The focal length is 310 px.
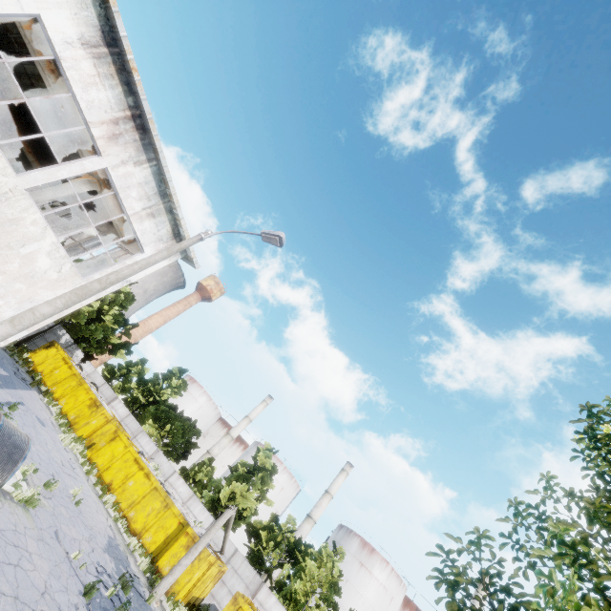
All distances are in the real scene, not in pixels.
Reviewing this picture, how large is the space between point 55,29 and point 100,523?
2018 centimetres

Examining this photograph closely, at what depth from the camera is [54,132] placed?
32.5 feet

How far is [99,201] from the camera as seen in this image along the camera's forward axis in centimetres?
1884

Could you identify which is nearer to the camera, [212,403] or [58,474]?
[58,474]

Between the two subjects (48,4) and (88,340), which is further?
(88,340)

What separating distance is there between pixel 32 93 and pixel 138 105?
1386cm

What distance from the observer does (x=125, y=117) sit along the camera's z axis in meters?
11.1

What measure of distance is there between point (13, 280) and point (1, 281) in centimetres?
31

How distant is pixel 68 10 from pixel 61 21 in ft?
1.21

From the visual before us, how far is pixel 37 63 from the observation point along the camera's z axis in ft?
35.9

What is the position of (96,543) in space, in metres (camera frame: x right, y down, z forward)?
(-8.95, 10.22, 13.10)

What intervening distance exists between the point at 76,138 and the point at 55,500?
14.8 meters

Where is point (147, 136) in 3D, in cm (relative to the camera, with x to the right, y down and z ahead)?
(-612, -657, 1184)

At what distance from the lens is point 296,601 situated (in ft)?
76.6

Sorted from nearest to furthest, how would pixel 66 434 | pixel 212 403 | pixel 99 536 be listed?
pixel 99 536 < pixel 66 434 < pixel 212 403

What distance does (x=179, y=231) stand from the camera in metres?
14.6

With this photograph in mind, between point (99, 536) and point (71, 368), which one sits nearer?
point (99, 536)

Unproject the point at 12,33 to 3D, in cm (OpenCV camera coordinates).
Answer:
(-1514, -1405, 1580)

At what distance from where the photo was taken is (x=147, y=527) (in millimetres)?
18484

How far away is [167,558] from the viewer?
17391 mm

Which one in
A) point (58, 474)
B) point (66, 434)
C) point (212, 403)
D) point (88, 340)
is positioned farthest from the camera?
point (212, 403)

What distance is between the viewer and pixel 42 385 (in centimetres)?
2519

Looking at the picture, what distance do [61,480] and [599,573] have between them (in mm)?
19472
